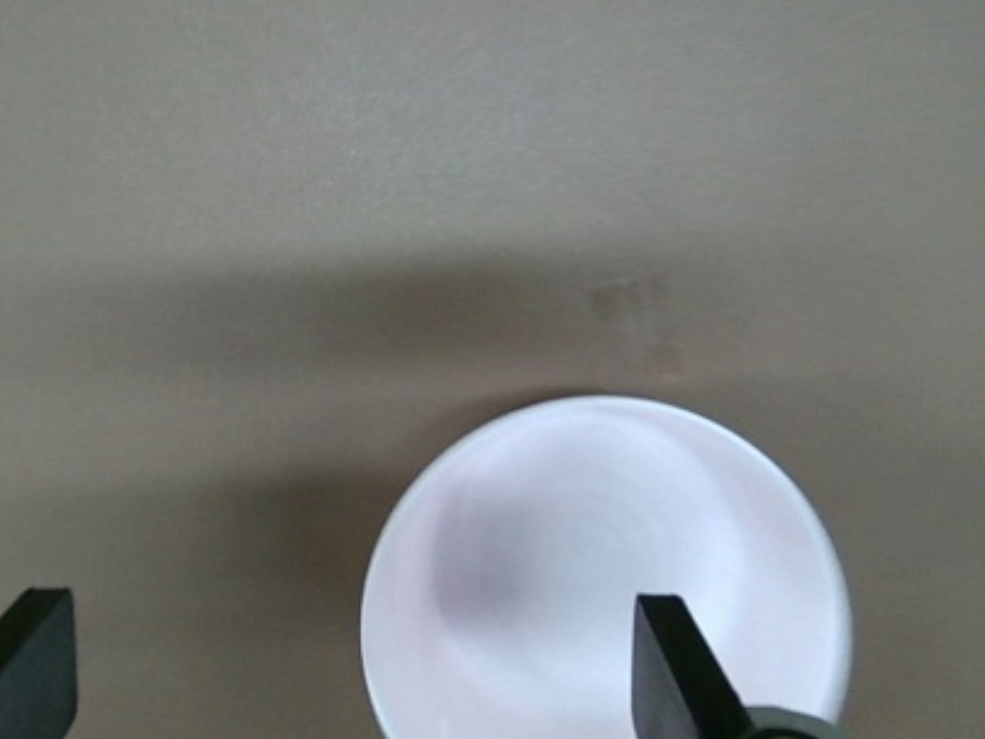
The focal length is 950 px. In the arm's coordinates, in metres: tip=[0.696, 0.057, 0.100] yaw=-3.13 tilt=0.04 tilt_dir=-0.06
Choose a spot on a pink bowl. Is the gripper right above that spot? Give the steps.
Pink bowl: at (605, 601)
Where the gripper would land: (396, 438)
Offset right in the image ≈ 0.059 m
Offset up in the image ≈ -0.048 m
Image right, in the arm's axes = (cos(yaw), sin(yaw)) = (cos(-3.13), sin(-3.13)) = (-1.000, -0.012)
Image up, in the arm's axes = (-sin(yaw), cos(yaw)) = (0.012, -1.000)
Move = offset right × image right + offset up × image up = 0.059 × (-1.000, -0.012) + (-0.048) × (0.012, -1.000) = (-0.060, 0.047) m
Target = tip + move = (0.696, 0.057) + (-0.060, 0.047) = (0.636, 0.104) m
Length of the move = √((-0.060)² + 0.047²) = 0.076 m
Lined up (within 0.02 m)? 0.076 ≥ 0.02, so no
